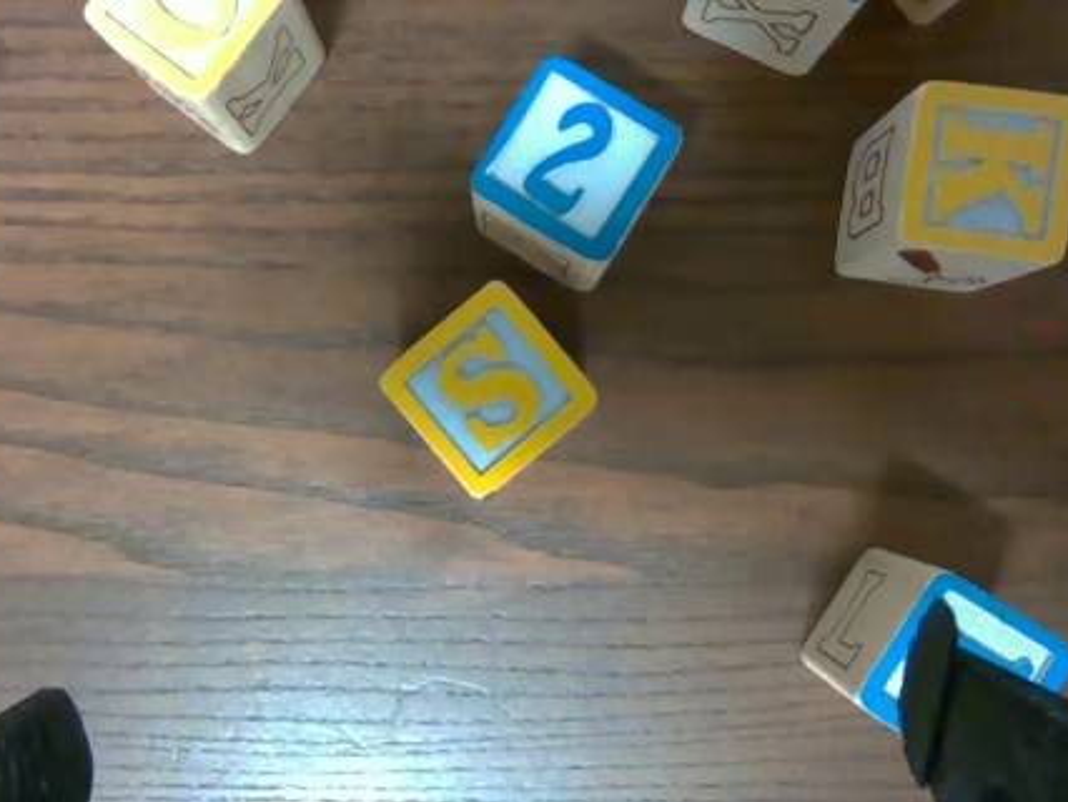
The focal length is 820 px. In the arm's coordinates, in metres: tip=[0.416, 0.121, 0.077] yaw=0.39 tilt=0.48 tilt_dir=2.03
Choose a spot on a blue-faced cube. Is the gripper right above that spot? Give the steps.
Blue-faced cube: pixel (572, 166)
Spot straight below the gripper: (492, 623)
Error right in the image: about 0.015 m
Error up in the image: about 0.090 m
Image right, in the arm's axes = (cos(yaw), sin(yaw)) = (cos(0.39), sin(0.39)) = (0.925, 0.380)
Image up, in the arm's axes = (-sin(yaw), cos(yaw)) = (-0.380, 0.925)
Move = error right * image right + error up * image up = 0.015 * (0.925, 0.380) + 0.090 * (-0.380, 0.925) = (-0.020, 0.089) m
Target = tip + move = (0.416, 0.121) + (-0.020, 0.089) = (0.396, 0.210) m
Distance to move = sqrt((-0.020)^2 + 0.089^2) = 0.091 m
Lined up (within 0.02 m)? 0.091 >= 0.02, so no
